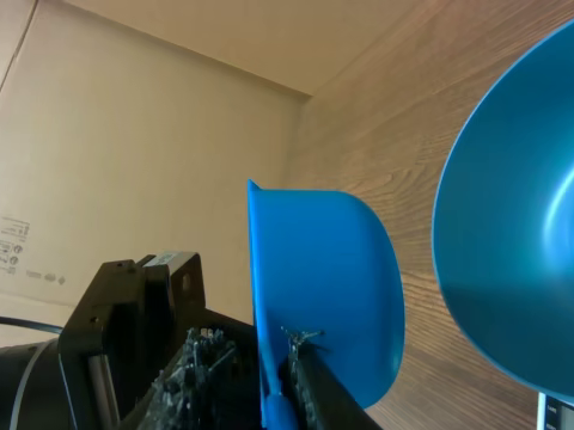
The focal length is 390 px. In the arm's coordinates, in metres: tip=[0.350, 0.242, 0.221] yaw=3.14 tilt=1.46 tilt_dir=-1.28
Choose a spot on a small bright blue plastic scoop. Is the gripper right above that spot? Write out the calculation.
Small bright blue plastic scoop: at (337, 287)
Where the gripper would land: right of the image
Error right in the image ≈ 0.007 m (measured in the arm's xy plane; from this camera angle, the point appears left of the landing spot)
Error up in the image ≈ 0.021 m
Image right, in the arm's axes = (cos(yaw), sin(yaw)) = (cos(3.14), sin(3.14)) = (-1.000, 0.002)
Image up, in the arm's axes = (-sin(yaw), cos(yaw)) = (-0.002, -1.000)
Move = error right × image right + error up × image up = 0.007 × (-1.000, 0.002) + 0.021 × (-0.002, -1.000) = (-0.007, -0.021) m
Goal = tip + move = (0.350, 0.242) + (-0.007, -0.021) = (0.343, 0.221) m
Distance to move = √((-0.007)² + (-0.021)²) = 0.022 m
Lined up (within 0.02 m)? 0.022 ≥ 0.02, so no
